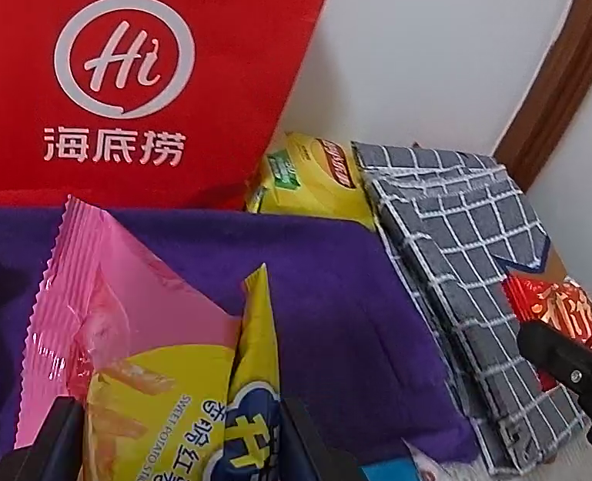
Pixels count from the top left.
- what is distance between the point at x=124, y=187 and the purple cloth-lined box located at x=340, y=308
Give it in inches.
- 7.6 inches
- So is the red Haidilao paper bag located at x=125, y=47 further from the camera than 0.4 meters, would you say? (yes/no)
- no
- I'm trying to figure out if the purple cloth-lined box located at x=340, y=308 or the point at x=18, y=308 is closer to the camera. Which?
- the point at x=18, y=308
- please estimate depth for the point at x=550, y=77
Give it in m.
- 0.576 meters
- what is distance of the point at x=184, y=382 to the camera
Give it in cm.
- 9.9 centimeters
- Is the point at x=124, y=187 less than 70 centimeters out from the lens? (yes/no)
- yes
